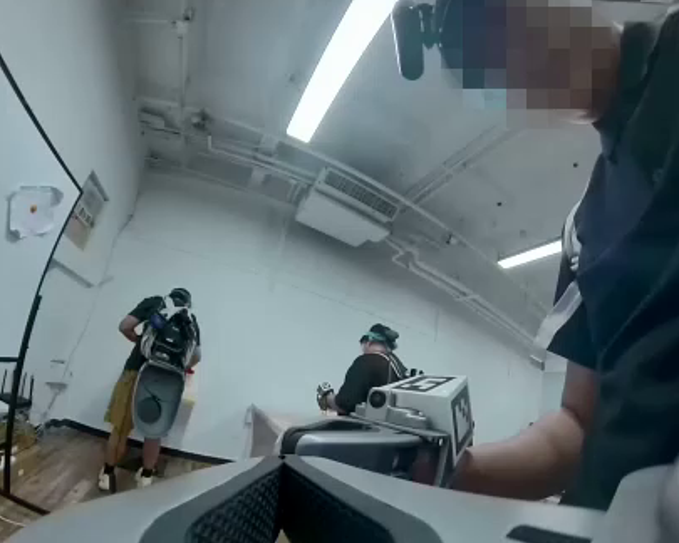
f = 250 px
Query: Depth check: is pixel (x=202, y=399) in front of pixel (x=421, y=218) from the camera's point of view?
[1] No
[2] Yes
Result: 2
Query: Can you tell how far pixel (x=279, y=101) is from the camera?
[1] 2.00 m
[2] 0.73 m
[3] 1.21 m
Result: 1
Query: Estimate the camera's range to pixel (x=146, y=431).
[1] 2.08 m
[2] 1.06 m
Result: 2
